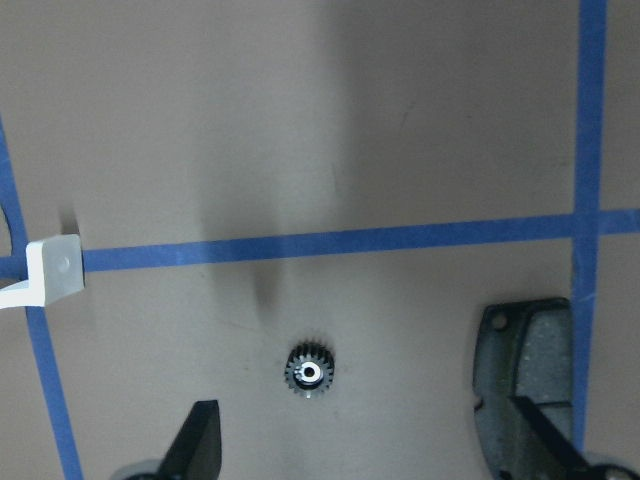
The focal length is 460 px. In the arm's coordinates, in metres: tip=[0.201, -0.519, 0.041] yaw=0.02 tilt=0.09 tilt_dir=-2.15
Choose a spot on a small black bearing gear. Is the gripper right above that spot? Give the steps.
Small black bearing gear: at (310, 367)
Spot straight below the gripper: (356, 349)
Error right in the picture ≈ -0.020 m
Error up in the picture ≈ -0.005 m
Picture right, in the arm's axes = (cos(yaw), sin(yaw)) = (cos(0.02), sin(0.02)) = (1.000, 0.020)
Picture up, in the arm's axes = (-sin(yaw), cos(yaw)) = (-0.020, 1.000)
Move = error right × picture right + error up × picture up = -0.020 × (1.000, 0.020) + (-0.005) × (-0.020, 1.000) = (-0.020, -0.005) m
Target = tip + move = (0.201, -0.519) + (-0.020, -0.005) = (0.181, -0.524) m
Length of the move = √((-0.020)² + (-0.005)²) = 0.021 m
Lined up (within 0.02 m)? 0.021 ≥ 0.02, so no
